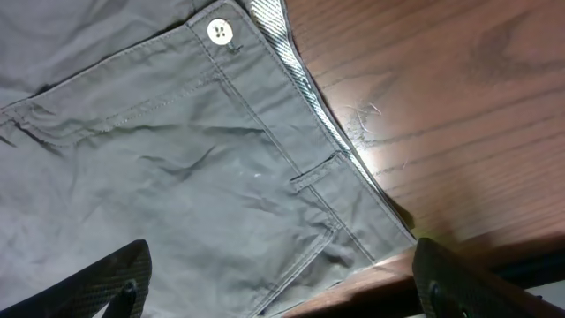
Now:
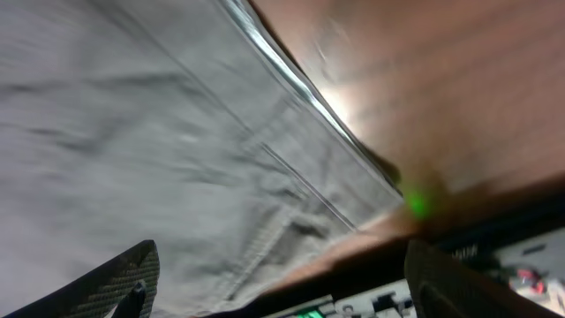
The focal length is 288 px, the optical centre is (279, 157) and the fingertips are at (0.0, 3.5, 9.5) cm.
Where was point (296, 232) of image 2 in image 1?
[326, 260]
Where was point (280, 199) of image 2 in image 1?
[317, 230]
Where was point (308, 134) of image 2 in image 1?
[345, 181]
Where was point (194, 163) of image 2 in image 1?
[256, 195]
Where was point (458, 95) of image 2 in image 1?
[466, 162]
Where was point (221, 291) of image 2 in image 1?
[255, 305]
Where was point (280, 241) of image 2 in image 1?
[311, 266]
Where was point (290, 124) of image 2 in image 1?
[332, 173]
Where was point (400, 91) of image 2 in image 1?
[418, 156]
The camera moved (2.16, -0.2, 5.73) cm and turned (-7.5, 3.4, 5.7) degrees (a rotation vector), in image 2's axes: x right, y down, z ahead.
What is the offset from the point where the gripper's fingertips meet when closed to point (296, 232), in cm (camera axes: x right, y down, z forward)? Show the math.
Same point in image 1: (326, 260)
Lens distortion: small
Without the rotation = (326, 260) rotated by (7.5, -3.4, -5.7) degrees = (315, 214)
Shift in x = 315 − 296 = 19 px
Pixels from centre = 315 − 279 = 36 px
Depth = (focal length × move right − pixels from centre × move ahead) / shift = (288 × 2.16 − 36 × 5.73) / 19 = (622.08 − 206.28) / 19 = 415.8 / 19 = 21.9 cm
Right of the camera = (x − centre x) × depth / focal length = (296 − 279) × 21.9 / 288 = 1.3 cm
Down from the camera = (y − centre y) × depth / focal length = (232 − 157) × 21.9 / 288 = 5.7 cm
From the fingertips = (right, down, depth) − fingertips = (1.3, 5.7, 21.9) − (0.0, 3.5, 9.5) = (1.3, 2.2, 12.4) cm
Would the fingertips close on that exact spot? no
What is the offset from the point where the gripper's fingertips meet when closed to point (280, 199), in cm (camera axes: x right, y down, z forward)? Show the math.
Same point in image 1: (317, 230)
Lens distortion: small
Without the rotation = (317, 230) rotated by (7.5, -3.4, -5.7) degrees = (304, 188)
Shift in x = 304 − 280 = 24 px
Pixels from centre = 304 − 279 = 25 px
Depth = (focal length × move right − pixels from centre × move ahead) / shift = (288 × 2.16 − 25 × 5.73) / 24 = (622.08 − 143.25) / 24 = 478.83 / 24 = 20.0 cm
Right of the camera = (x − centre x) × depth / focal length = (280 − 279) × 20.0 / 288 = 0.1 cm
Down from the camera = (y − centre y) × depth / focal length = (199 − 157) × 20.0 / 288 = 2.9 cm
From the fingertips = (right, down, depth) − fingertips = (0.1, 2.9, 20.0) − (0.0, 3.5, 9.5) = (0.1, -0.6, 10.5) cm
Would the fingertips close on that exact spot? no
